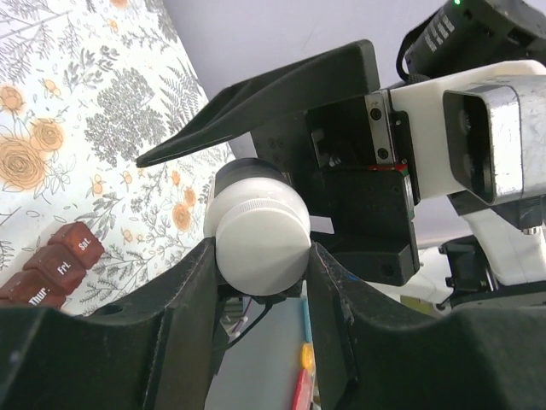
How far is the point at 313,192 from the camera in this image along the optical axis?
0.671ft

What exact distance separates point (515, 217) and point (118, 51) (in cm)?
44.4

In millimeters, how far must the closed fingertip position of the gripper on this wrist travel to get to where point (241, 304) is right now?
463

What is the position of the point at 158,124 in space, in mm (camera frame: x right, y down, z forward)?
(-149, -116, 461)

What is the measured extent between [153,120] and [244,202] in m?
0.366

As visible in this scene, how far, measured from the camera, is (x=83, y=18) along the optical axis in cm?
36.9

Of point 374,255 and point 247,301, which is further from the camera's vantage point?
point 247,301

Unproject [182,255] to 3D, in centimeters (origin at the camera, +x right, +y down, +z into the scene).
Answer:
(-11.6, 6.5, 46.0)

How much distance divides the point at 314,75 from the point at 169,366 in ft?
0.411

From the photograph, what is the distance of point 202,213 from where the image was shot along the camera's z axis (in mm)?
527

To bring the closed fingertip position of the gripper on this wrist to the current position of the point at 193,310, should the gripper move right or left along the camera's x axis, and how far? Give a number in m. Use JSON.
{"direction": "left", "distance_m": 0.019}

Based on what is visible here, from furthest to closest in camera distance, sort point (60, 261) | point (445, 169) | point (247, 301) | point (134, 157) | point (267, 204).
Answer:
point (247, 301), point (134, 157), point (60, 261), point (445, 169), point (267, 204)

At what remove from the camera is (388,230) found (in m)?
0.177

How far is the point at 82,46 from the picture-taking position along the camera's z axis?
1.183ft

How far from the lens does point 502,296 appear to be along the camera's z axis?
392mm

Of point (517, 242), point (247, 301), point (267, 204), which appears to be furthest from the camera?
point (247, 301)

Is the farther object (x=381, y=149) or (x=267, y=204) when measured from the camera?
(x=381, y=149)

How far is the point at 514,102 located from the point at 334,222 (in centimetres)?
11.1

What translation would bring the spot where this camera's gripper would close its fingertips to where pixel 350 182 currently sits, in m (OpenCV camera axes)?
(0.047, -0.032, 0.031)

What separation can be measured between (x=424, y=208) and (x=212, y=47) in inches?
21.30

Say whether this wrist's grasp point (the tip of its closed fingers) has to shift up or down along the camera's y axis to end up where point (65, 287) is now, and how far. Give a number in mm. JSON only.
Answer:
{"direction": "down", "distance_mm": 47}

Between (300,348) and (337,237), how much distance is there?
72.2cm

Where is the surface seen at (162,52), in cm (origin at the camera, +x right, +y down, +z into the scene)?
(-15.6, -23.4, 49.9)

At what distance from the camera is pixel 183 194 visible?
48.9 centimetres

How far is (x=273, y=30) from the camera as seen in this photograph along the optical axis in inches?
21.85

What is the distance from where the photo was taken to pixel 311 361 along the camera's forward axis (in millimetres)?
845

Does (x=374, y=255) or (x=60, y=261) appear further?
(x=60, y=261)
